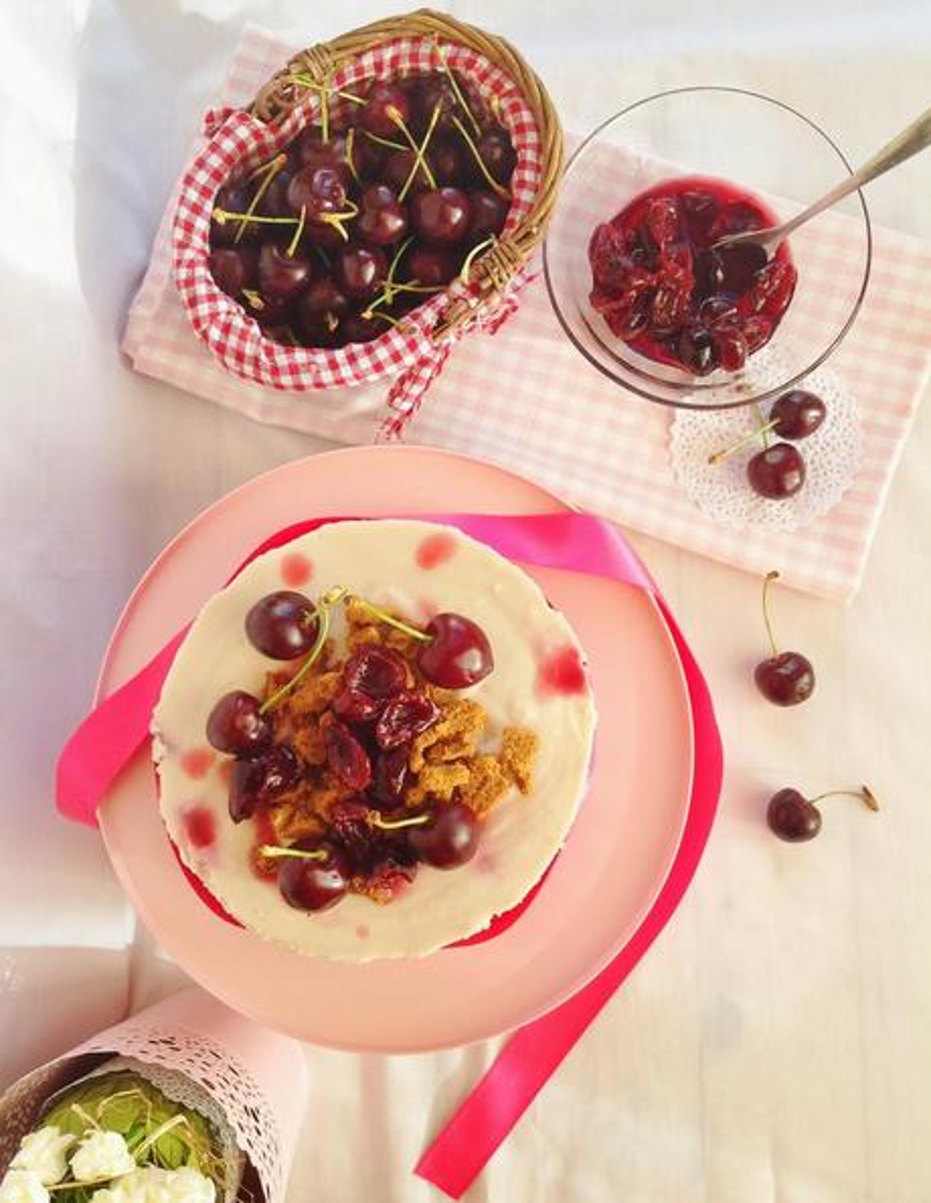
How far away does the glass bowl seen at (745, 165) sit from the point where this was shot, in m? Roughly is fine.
0.76 metres.
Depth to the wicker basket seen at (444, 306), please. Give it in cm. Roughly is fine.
70 centimetres.
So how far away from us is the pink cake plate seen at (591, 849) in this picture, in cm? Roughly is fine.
68 centimetres.
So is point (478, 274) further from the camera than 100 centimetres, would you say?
No.
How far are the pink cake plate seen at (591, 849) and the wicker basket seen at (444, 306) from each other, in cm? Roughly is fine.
20 centimetres.
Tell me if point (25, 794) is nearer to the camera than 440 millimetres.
No.
